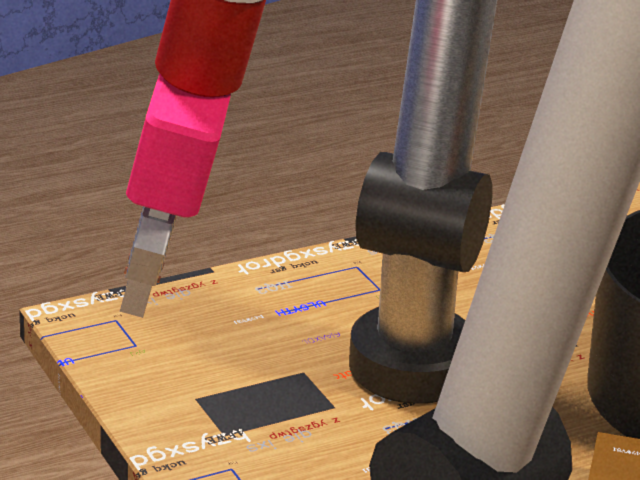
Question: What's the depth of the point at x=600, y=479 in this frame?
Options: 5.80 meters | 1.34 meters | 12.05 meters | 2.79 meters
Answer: 1.34 meters

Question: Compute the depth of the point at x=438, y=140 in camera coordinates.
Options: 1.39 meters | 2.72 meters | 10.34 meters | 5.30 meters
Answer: 1.39 meters

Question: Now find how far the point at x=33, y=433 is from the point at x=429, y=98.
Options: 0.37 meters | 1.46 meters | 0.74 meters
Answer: 1.46 meters

